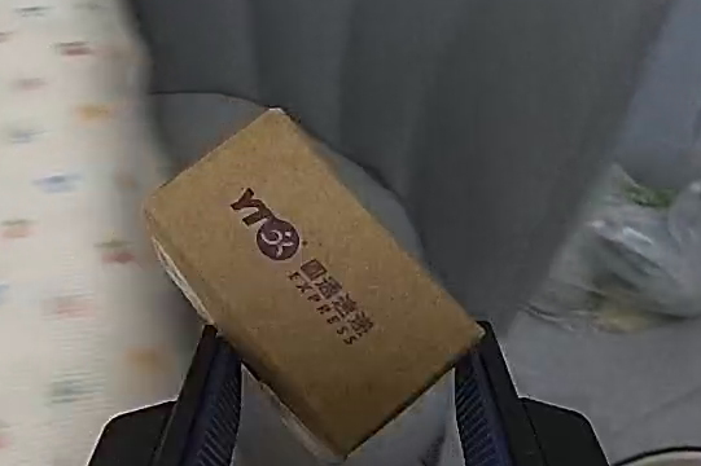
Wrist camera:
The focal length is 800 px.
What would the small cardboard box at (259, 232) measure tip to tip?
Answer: 4.5 cm
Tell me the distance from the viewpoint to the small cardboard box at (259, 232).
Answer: 11.0 cm
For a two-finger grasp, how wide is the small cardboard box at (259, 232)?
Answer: 2.6 cm
